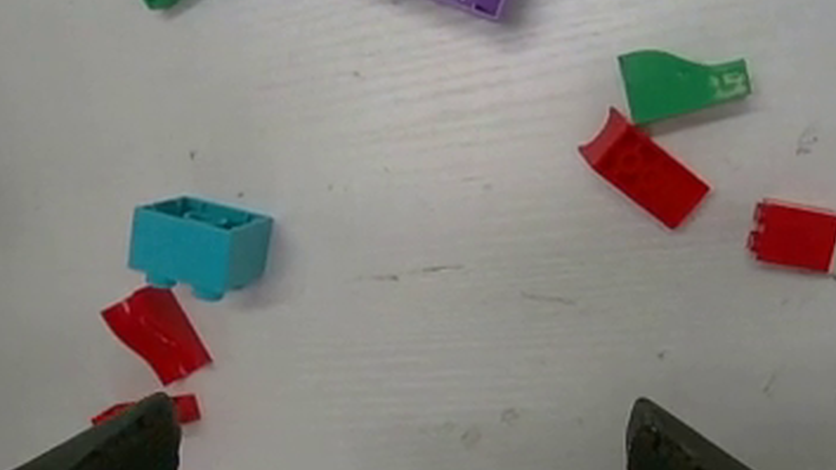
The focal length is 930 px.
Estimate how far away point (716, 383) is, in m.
0.279
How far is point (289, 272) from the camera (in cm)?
30.1
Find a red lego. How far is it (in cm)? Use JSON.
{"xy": [622, 154], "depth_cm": 25.3}
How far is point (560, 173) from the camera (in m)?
0.274
